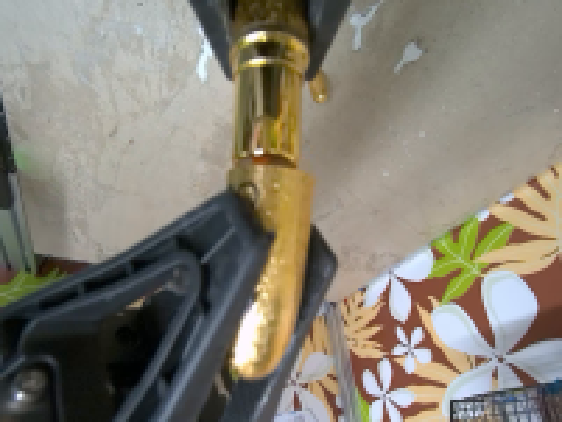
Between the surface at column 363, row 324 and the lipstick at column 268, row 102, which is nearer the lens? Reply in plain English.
The lipstick at column 268, row 102 is closest.
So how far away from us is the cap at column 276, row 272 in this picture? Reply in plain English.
I'd estimate 2.3 inches.
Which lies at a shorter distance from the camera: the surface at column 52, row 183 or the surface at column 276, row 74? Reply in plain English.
The surface at column 276, row 74, it seems.
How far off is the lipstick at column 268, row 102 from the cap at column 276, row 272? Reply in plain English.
Roughly 1.4 inches.
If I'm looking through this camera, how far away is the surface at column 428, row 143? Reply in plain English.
It's 16.7 inches away.
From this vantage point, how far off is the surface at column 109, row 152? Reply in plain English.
Estimated at 15.0 inches.
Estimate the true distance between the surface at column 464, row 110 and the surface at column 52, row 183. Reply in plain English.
It comes to 21.9 inches.
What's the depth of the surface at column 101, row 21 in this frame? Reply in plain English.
It's about 10.9 inches away.
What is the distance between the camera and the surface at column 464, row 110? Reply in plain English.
Around 15.3 inches.
